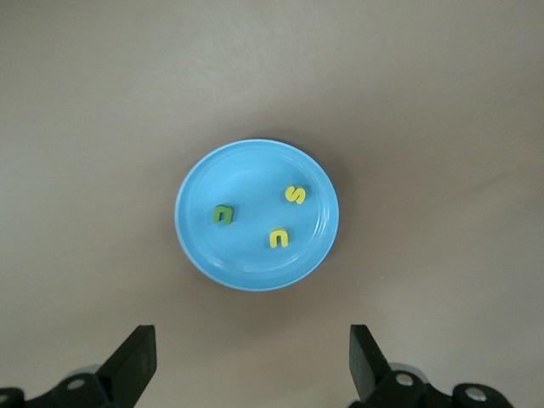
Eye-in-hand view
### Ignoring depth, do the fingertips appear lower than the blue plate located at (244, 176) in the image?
yes

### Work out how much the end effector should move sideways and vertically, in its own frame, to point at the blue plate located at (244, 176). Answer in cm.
2.7 cm left and 7.9 cm up

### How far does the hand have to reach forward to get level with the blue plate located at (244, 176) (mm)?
248 mm

